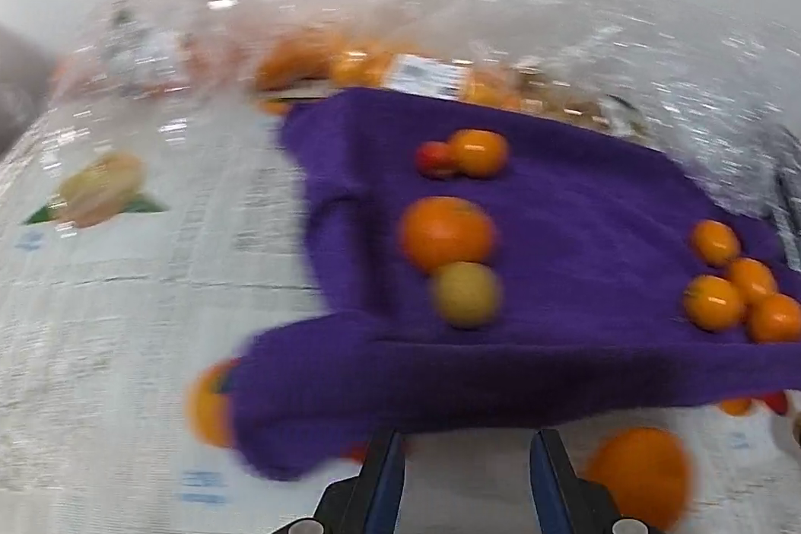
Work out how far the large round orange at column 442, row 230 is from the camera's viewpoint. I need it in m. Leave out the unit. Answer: 0.201
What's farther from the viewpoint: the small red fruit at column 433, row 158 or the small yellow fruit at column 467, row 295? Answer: small red fruit
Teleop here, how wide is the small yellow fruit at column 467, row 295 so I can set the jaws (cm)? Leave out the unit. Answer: 2.8
